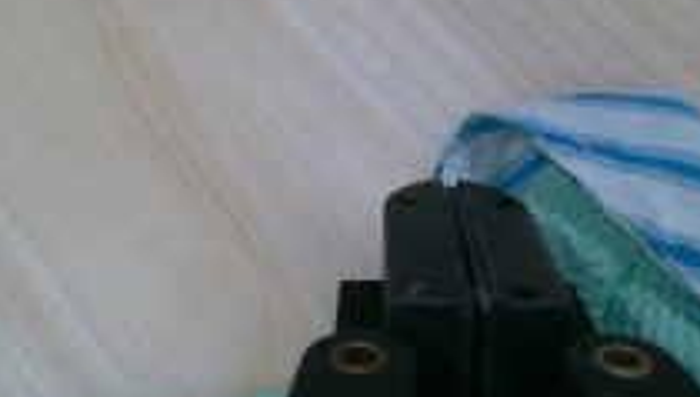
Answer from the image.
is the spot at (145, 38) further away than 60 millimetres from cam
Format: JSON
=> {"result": true}
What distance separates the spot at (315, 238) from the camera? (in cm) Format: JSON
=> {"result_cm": 12.4}
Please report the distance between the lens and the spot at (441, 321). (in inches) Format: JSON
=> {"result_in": 2.9}
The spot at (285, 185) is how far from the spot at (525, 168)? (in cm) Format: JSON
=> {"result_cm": 4.4}
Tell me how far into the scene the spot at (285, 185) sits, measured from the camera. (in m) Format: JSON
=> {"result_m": 0.128}
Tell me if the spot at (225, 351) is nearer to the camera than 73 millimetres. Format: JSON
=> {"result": false}
